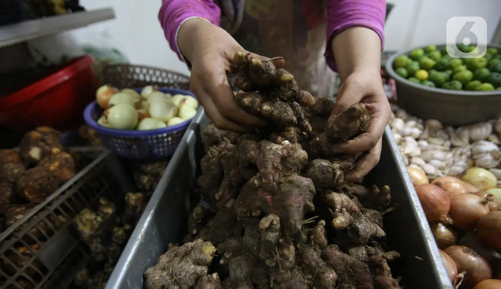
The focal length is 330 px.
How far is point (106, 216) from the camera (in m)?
0.751
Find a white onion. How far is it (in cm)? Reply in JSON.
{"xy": [122, 117], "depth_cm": 78.7}
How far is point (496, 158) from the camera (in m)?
0.804
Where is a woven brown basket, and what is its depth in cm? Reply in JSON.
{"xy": [143, 77], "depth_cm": 107.3}
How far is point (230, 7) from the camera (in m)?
0.830
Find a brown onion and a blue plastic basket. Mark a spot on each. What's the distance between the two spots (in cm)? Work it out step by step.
Brown onion: at (469, 265), depth ≈ 54.5 cm
Blue plastic basket: at (138, 138), depth ≈ 75.8 cm
Gap in the image plane ≈ 66.1 cm
Depth gap = 75.8 - 54.5 = 21.3 cm
Straight-line distance = sqrt(gap in the image plane^2 + depth gap^2) = sqrt(66.1^2 + 21.3^2) = 69.4 cm
